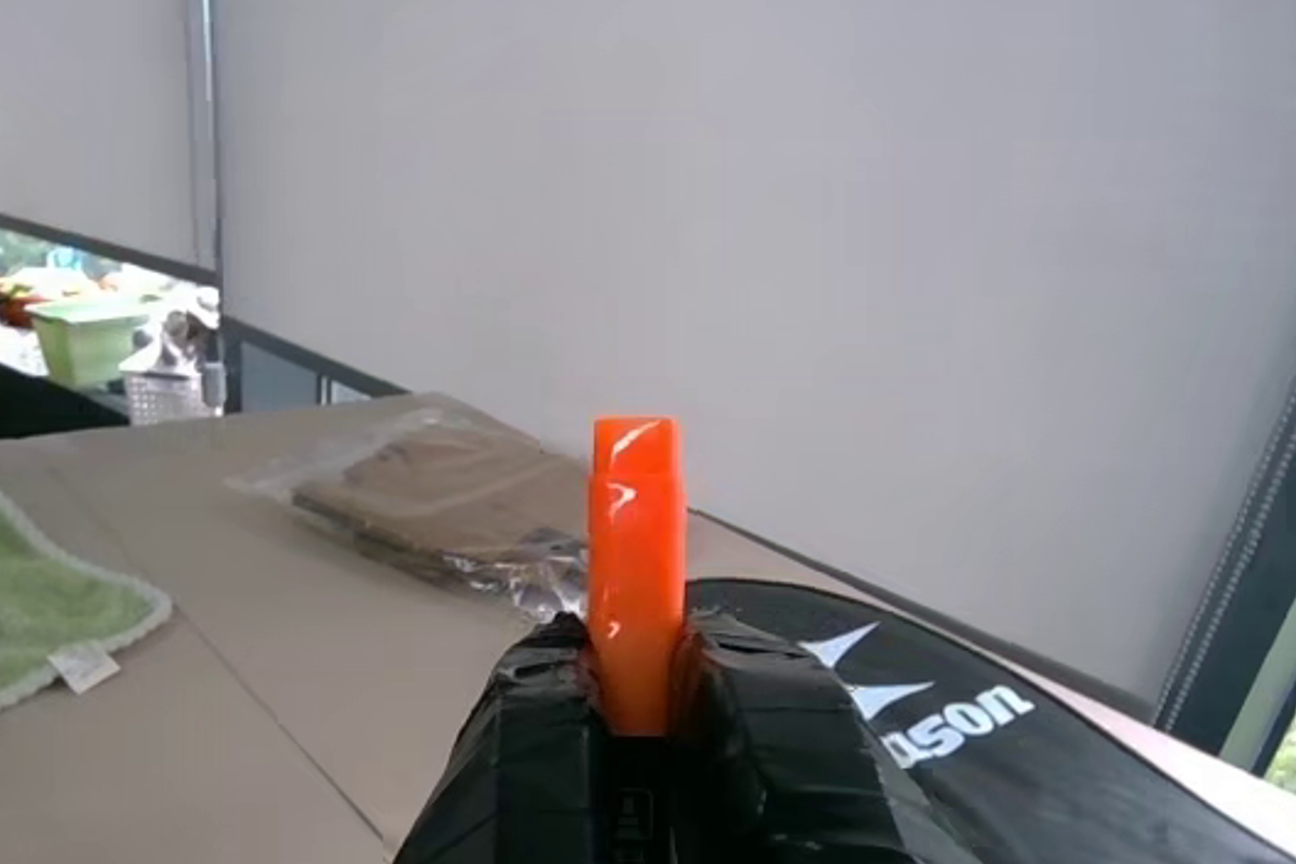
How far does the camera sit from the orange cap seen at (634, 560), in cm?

9.3

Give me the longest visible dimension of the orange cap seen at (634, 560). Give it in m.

0.032

